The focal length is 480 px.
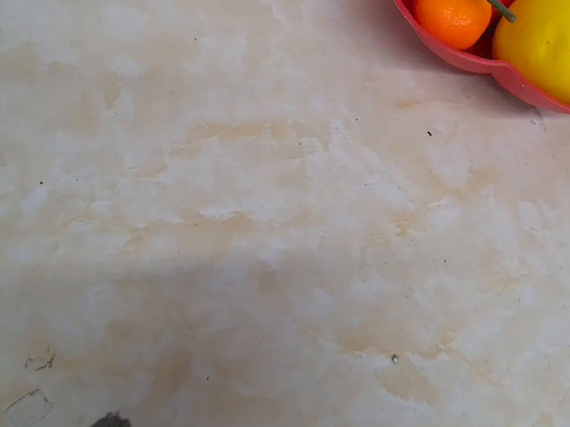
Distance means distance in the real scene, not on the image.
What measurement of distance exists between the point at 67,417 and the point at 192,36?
18.4 centimetres

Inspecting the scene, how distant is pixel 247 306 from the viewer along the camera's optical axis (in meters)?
0.22

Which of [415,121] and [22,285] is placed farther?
[415,121]

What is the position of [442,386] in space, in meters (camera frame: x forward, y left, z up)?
(0.210, -0.071, -0.071)

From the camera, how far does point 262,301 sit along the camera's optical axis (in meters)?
0.22

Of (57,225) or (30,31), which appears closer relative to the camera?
(57,225)

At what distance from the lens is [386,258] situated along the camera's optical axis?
0.23 m

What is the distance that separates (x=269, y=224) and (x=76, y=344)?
0.09m

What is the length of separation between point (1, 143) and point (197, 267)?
10.5 cm

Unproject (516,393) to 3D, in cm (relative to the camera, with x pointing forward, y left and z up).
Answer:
(21.1, -10.7, -7.7)

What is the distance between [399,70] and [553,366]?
17.4 cm

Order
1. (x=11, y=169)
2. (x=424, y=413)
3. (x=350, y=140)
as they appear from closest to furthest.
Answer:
1. (x=424, y=413)
2. (x=11, y=169)
3. (x=350, y=140)

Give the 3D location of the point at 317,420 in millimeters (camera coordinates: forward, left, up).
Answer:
(201, -15, -78)

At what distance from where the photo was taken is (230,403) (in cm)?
20.1

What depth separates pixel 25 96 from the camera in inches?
9.80

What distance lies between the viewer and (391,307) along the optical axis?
22.2 cm

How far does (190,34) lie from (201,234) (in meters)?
0.12

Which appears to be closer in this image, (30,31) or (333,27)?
(30,31)

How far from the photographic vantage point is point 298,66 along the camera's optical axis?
0.27 m

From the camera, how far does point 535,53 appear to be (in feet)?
0.74

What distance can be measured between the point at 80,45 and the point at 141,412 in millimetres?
176

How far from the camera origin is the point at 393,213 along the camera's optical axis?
0.793ft

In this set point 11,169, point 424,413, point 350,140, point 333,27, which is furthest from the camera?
point 333,27
